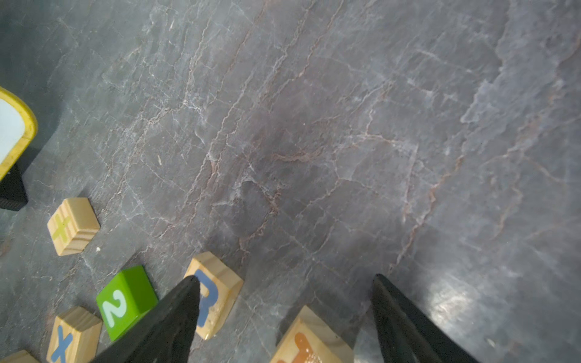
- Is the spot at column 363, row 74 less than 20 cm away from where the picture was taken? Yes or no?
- Yes
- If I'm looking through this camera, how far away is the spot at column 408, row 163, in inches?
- ~3.9 in
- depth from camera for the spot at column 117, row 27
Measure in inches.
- ~7.1 in
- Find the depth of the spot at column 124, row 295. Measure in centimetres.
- ~12.7 cm
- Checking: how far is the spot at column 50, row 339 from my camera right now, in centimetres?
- ~14.6 cm
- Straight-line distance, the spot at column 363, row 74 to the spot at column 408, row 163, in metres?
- ~0.050 m
